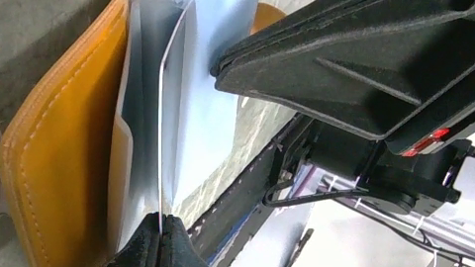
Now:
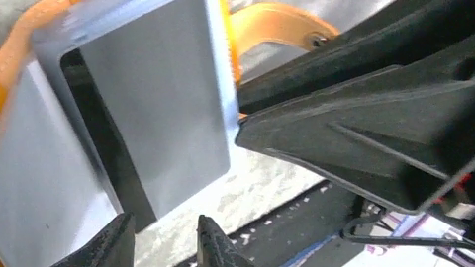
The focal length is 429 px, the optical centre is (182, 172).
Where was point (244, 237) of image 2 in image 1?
[198, 228]
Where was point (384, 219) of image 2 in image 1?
[291, 180]
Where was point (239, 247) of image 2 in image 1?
[193, 238]
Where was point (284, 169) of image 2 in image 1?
[227, 161]
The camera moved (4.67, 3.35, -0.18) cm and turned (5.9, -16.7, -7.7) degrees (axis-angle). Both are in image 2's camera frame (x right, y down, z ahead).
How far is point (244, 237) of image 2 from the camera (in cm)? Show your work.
In image 1: (198, 228)
Lens distortion: small
With the camera's turn undone = (198, 228) rotated by (-5.9, 16.7, 7.7) degrees = (318, 289)
Disparity in x = 318 − 244 = 74 px
Pixels from centre = 318 − 182 = 136 px
Depth = (focal length × move right − pixels from centre × move ahead) / disparity = (429 × 4.67 − 136 × (-0.18)) / 74 = (2003.43 − (-24.48)) / 74 = 2027.91 / 74 = 27.4 cm
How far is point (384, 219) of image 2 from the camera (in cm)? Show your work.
In image 1: (291, 180)
Lens distortion: small
With the camera's turn undone = (291, 180) rotated by (-5.9, 16.7, 7.7) degrees = (435, 254)
Disparity in x = 435 − 384 = 51 px
Pixels from centre = 435 − 182 = 253 px
Depth = (focal length × move right − pixels from centre × move ahead) / disparity = (429 × 4.67 − 253 × (-0.18)) / 51 = (2003.43 − (-45.54)) / 51 = 2048.97 / 51 = 40.2 cm
